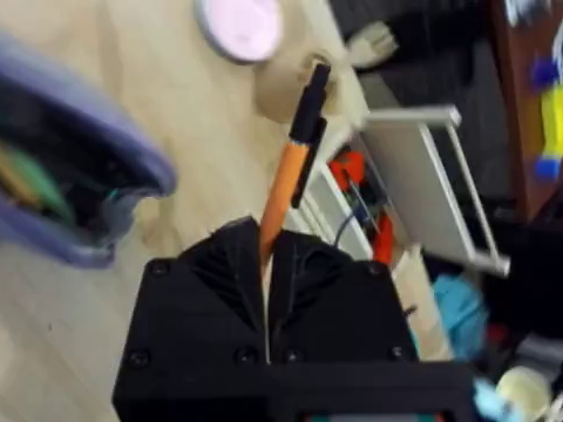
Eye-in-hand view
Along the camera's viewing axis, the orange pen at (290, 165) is 177 millimetres out.
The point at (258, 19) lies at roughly 385 millimetres from the camera.
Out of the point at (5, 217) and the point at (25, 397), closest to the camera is the point at (5, 217).
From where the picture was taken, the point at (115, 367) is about 318 millimetres away.
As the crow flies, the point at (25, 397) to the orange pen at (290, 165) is 244 millimetres.
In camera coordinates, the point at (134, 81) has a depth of 318 millimetres.
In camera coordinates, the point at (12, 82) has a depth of 185 millimetres.
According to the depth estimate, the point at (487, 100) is 2732 millimetres from the camera.
